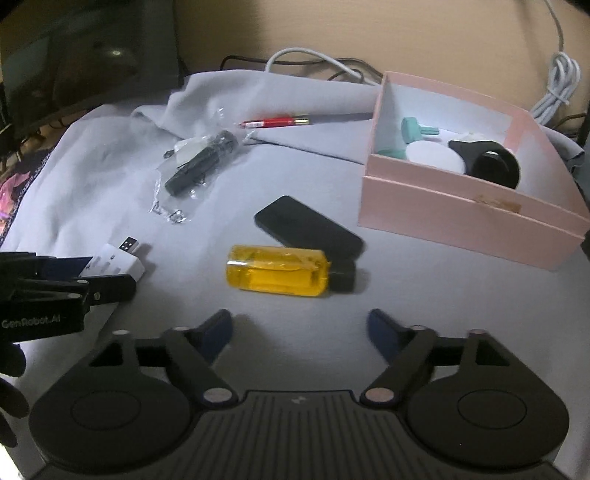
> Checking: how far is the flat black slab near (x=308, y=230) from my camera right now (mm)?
Depth: 207 mm.
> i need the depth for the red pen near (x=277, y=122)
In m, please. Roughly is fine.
It's 0.30 m away.
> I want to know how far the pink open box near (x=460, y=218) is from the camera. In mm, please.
169 mm from the camera.
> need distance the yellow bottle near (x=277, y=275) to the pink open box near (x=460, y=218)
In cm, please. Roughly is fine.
roughly 13 cm
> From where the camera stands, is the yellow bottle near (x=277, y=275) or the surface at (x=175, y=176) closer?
The yellow bottle near (x=277, y=275) sits closer.
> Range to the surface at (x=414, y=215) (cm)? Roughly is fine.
18 cm, roughly.
